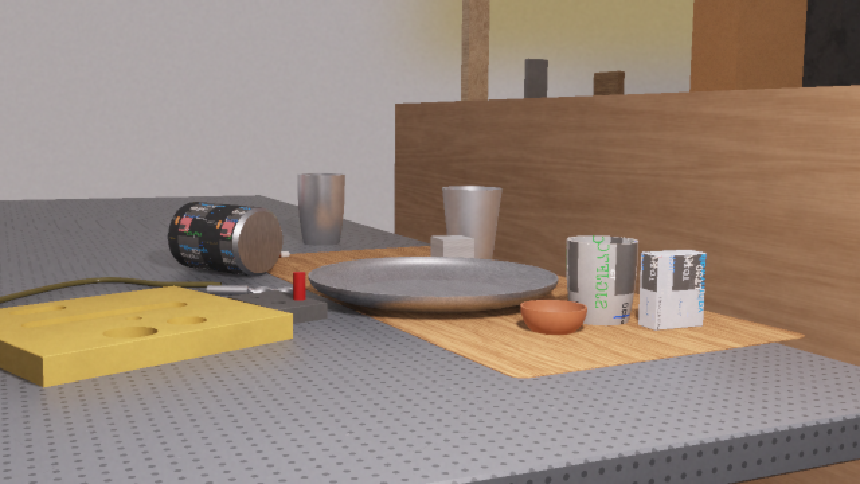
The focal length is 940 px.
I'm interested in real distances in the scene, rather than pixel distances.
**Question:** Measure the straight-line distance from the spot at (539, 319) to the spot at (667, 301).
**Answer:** 4.4 in.

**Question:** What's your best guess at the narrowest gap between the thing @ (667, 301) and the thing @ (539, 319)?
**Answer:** 2.0 in.

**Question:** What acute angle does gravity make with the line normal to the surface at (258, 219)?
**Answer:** 89°.

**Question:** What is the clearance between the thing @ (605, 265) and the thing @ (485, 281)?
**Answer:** 0.9 in.

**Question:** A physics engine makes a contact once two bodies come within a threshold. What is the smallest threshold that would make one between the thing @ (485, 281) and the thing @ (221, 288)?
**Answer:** 0.7 in.

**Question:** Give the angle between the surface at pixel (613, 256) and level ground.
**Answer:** 89°.

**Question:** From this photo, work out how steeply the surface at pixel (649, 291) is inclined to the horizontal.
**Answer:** 90°.

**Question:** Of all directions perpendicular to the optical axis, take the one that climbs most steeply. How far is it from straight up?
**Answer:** 7°.

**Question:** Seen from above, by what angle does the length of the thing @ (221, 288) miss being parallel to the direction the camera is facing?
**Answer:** 88°.

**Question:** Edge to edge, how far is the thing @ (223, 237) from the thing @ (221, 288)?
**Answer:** 3.0 in.

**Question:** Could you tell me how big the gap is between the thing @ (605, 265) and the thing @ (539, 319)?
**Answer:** 0.4 in.

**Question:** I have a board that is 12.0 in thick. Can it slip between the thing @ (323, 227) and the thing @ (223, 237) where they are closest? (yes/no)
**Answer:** No.

